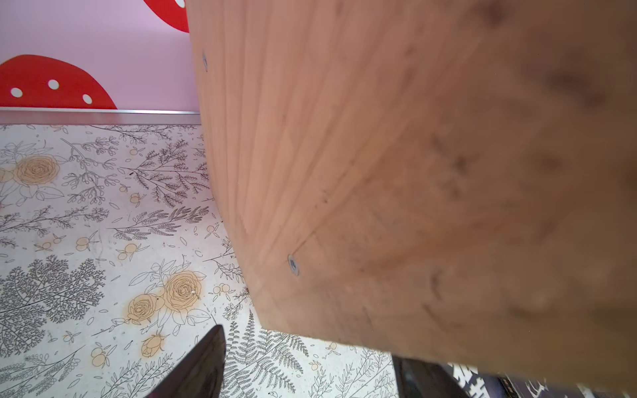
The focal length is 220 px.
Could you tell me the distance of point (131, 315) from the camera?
240 millimetres

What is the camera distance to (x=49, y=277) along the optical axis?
0.761 feet

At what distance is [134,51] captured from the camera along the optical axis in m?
0.286

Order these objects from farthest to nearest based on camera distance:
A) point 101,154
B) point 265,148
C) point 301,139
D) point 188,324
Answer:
point 101,154, point 188,324, point 265,148, point 301,139

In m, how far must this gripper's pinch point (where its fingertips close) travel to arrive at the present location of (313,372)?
0.222

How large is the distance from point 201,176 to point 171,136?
0.251ft

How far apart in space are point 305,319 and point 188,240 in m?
0.228

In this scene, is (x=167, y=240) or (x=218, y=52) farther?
(x=167, y=240)

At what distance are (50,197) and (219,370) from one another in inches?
12.89

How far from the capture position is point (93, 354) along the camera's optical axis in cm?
21.9

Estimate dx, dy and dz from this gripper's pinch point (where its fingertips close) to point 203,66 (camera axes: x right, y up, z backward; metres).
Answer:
(-0.070, 0.136, -0.049)

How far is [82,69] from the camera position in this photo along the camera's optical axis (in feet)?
0.935

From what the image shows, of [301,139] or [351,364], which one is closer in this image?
[301,139]

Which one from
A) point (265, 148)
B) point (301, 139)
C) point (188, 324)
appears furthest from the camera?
point (188, 324)

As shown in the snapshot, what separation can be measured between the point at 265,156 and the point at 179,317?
0.801 ft

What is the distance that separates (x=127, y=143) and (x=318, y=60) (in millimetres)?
369

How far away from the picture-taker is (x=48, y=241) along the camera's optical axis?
0.797 feet

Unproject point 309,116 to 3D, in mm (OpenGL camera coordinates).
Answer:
(0, 22, -59)

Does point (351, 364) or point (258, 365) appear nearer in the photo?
point (258, 365)

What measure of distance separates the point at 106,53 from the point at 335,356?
0.458 meters

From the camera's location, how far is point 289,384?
0.844 ft

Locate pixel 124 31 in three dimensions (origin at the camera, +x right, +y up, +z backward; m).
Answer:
(-0.221, 0.195, -0.265)

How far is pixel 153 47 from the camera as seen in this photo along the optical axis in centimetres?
28.7

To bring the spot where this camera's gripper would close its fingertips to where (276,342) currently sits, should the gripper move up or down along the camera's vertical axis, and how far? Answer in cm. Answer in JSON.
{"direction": "down", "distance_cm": 10.4}

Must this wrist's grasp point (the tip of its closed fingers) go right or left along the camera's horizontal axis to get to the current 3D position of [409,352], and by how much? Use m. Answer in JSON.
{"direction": "right", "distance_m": 0.024}

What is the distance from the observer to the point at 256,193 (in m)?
0.123

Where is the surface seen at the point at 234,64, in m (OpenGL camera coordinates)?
(-0.032, 0.056, -0.094)
